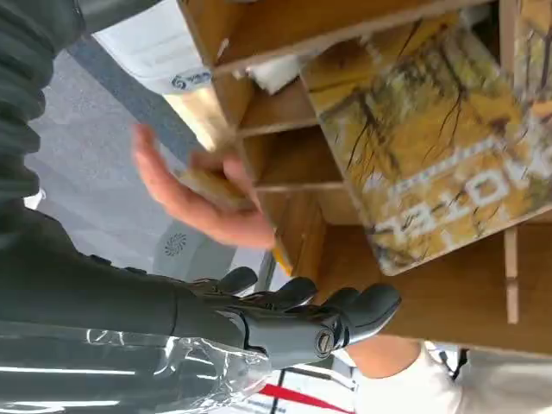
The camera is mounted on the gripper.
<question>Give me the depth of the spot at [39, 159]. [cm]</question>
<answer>The spot at [39, 159] sits about 216.5 cm away.</answer>
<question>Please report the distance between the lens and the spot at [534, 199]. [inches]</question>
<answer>Close to 2.8 in.</answer>
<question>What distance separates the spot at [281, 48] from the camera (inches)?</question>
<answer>4.3 in from the camera.</answer>
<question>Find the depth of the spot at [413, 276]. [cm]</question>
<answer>Somewhere near 16.5 cm.</answer>
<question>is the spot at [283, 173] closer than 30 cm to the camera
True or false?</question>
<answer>true</answer>
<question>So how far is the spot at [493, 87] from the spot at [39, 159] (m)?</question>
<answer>Around 2.522 m.</answer>
